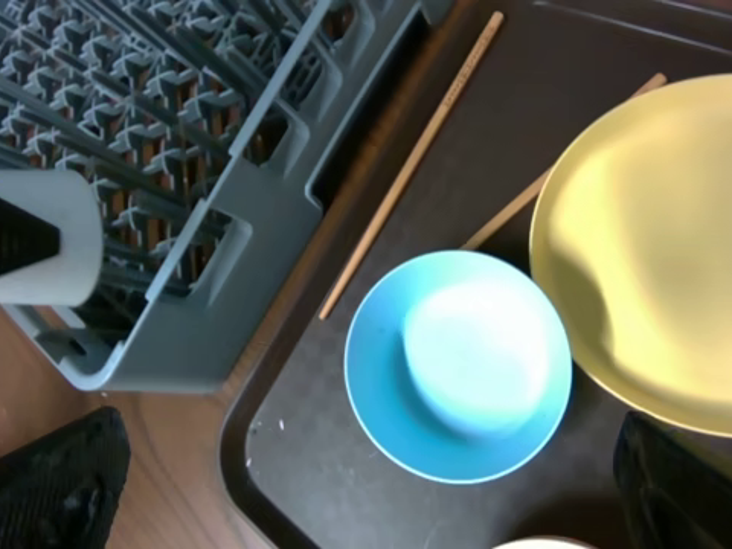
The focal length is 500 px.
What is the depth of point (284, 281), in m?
0.360
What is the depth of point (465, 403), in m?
0.292
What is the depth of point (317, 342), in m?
0.340
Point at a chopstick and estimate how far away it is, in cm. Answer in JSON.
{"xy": [401, 182], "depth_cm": 33.4}
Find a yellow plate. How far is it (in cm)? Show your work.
Position in the image: (693, 241)
Edges: (693, 80), (693, 427)
Size in pixels = 427 − 80 = 347 px
Physical size ≈ 18.2 cm
Distance from the camera = focal length × physical size / size in pixels = 500 × 18.2 / 347 = 26.2 cm
